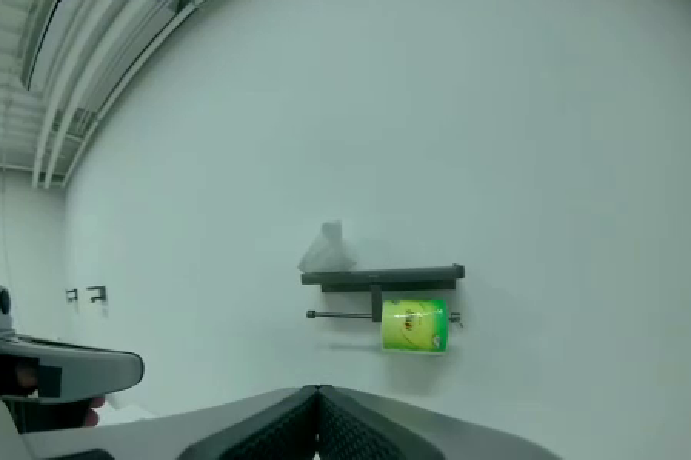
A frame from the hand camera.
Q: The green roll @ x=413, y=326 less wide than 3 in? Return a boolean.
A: False
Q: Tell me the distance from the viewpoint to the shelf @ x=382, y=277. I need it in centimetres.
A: Approx. 38.3 cm.
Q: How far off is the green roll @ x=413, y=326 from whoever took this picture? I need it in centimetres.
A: Approx. 34.6 cm.
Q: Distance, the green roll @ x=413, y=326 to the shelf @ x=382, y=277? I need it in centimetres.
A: Approx. 9.5 cm.
